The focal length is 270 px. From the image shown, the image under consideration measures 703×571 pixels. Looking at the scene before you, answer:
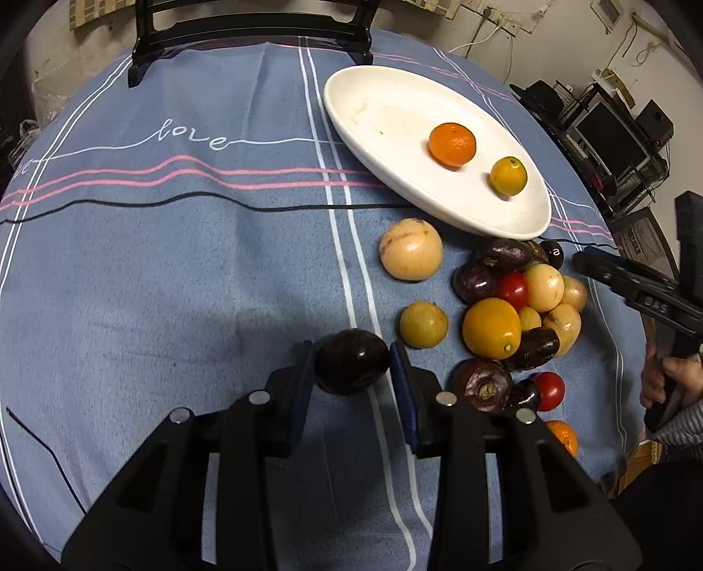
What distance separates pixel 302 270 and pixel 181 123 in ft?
0.59

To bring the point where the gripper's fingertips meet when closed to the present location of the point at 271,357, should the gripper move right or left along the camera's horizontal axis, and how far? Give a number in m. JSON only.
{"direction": "left", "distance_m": 0.040}

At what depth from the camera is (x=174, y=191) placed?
0.473ft

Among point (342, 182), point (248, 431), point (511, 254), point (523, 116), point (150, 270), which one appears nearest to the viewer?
point (248, 431)

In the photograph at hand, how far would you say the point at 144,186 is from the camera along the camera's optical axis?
0.461 feet

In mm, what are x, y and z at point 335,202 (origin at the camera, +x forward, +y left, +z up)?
(181, 11, 52)

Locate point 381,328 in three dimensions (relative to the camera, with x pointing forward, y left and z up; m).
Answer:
(0.153, -0.017, -0.029)

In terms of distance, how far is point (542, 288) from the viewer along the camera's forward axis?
0.544 ft

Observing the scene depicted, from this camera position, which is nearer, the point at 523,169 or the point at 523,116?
the point at 523,169

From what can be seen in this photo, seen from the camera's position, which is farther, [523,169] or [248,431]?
[523,169]

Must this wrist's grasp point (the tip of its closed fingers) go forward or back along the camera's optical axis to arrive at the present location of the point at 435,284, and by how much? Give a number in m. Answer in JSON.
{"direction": "forward", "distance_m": 0.047}

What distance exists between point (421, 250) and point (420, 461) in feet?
0.40

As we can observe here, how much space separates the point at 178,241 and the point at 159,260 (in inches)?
0.63

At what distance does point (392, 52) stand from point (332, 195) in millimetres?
409

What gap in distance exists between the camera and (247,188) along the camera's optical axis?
167 millimetres

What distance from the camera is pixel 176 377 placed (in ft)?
0.36

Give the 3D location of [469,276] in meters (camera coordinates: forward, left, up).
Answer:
(0.167, -0.078, 0.001)

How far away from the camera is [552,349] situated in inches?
5.28

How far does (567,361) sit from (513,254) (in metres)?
0.12

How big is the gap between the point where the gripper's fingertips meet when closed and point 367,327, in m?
0.02

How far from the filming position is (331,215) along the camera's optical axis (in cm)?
17.8

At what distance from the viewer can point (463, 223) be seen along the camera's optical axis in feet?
0.53

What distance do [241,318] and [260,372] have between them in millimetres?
29

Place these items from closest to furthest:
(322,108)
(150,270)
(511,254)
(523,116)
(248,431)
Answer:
(248,431)
(150,270)
(511,254)
(322,108)
(523,116)

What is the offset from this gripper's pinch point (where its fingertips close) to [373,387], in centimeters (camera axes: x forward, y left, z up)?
(0.4, -1.2, -2.3)

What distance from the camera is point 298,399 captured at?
0.264 feet
